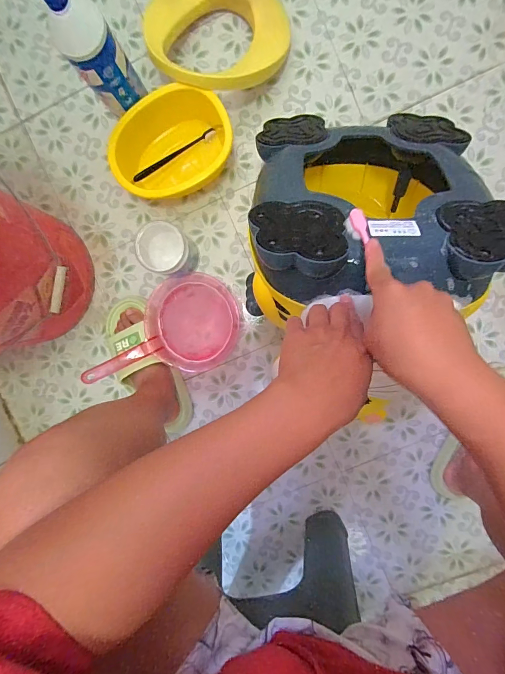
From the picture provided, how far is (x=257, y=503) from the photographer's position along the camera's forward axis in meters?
0.701

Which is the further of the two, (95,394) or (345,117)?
(95,394)

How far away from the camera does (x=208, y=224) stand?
66.6cm

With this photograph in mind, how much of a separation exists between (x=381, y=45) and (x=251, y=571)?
3.509ft

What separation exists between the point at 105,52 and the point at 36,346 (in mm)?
518

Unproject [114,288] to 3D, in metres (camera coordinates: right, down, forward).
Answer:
(-0.276, -0.096, 0.680)

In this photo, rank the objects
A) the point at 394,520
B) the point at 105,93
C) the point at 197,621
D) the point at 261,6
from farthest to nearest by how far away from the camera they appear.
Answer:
the point at 394,520 > the point at 261,6 > the point at 105,93 > the point at 197,621

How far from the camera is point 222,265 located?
67.0cm

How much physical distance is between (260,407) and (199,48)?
725 mm

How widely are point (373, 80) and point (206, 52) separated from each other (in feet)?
1.040

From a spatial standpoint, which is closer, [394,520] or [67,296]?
[67,296]

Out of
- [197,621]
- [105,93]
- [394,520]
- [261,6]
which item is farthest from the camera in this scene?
[394,520]

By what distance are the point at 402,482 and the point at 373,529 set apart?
0.115m

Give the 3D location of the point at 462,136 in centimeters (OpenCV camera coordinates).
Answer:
(29.8, -28.4, 48.1)

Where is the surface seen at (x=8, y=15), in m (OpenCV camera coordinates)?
(-0.477, -0.627, 0.662)

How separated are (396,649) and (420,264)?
1.288 ft

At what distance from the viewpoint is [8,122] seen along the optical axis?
669mm

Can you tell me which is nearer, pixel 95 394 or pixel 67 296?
pixel 67 296

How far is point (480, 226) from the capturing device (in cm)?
34.5

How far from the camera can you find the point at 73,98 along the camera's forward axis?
2.141 ft

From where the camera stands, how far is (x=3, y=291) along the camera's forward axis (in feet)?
1.408

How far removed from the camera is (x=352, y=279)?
351 millimetres

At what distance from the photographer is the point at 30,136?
2.157ft
